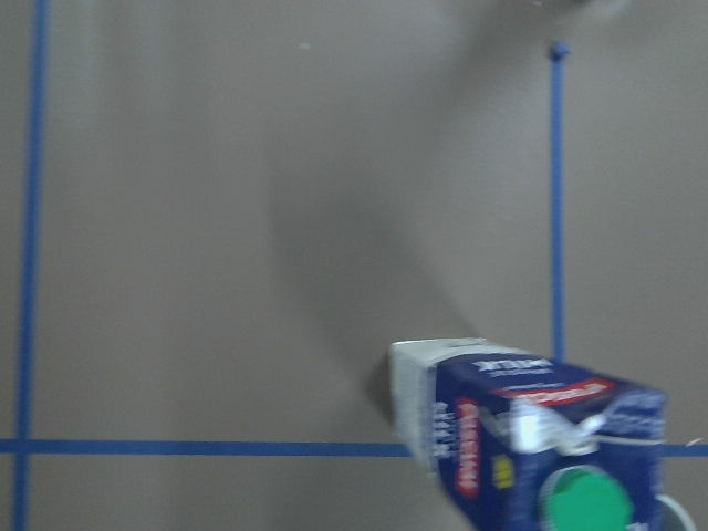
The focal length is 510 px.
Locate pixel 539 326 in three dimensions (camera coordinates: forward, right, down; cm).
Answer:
(41.1, 14.7, 4.7)

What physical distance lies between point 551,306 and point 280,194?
232 mm

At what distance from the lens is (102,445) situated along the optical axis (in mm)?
364

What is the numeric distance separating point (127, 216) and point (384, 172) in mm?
193

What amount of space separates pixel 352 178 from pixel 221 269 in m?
0.120

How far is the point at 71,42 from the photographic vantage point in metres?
0.373

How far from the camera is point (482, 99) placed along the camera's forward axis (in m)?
0.412

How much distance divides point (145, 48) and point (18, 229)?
16.0cm

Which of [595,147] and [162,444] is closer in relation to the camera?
[162,444]

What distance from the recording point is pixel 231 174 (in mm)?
384

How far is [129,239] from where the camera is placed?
0.373m

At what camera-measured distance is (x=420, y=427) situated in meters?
0.327

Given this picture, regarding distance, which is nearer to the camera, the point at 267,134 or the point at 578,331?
the point at 267,134

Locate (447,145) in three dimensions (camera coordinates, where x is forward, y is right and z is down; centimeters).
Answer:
(40.7, 7.3, -9.7)

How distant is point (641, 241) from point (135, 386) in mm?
412

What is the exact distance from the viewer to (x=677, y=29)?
438mm

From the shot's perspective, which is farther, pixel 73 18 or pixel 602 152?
pixel 602 152

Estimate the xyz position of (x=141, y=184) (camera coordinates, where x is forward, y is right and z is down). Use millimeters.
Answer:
(375, -156, -62)

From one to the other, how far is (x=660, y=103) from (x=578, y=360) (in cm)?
22.8

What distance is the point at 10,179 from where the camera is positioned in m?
0.364

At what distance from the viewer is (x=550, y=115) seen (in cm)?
41.9
